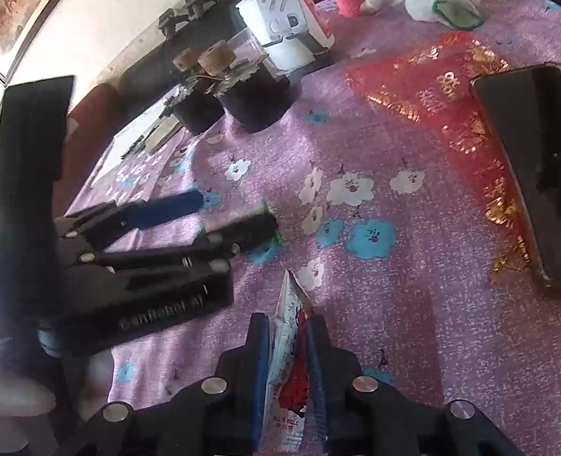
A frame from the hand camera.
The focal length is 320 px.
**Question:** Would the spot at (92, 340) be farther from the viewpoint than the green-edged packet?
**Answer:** no

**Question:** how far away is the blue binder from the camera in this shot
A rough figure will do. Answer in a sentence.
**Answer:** This photo doesn't show any blue binder.

